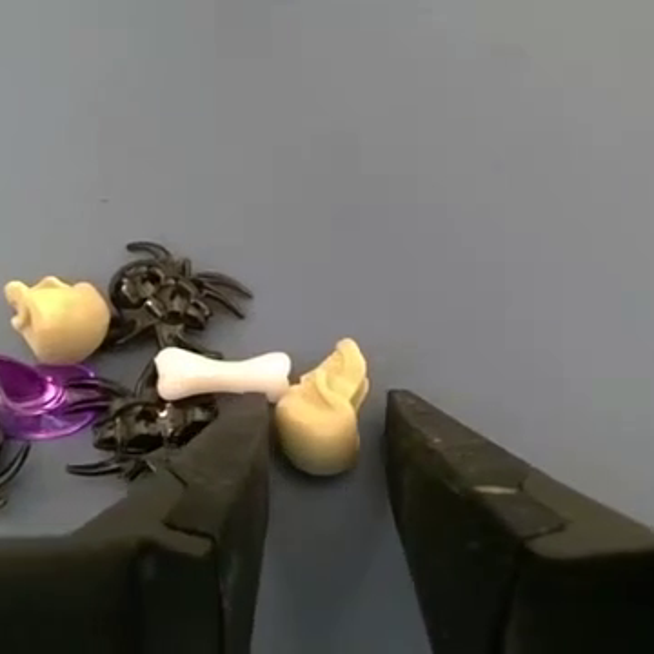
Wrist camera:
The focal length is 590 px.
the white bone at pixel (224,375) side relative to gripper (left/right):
Left.
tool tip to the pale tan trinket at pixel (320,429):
0.4 inches.
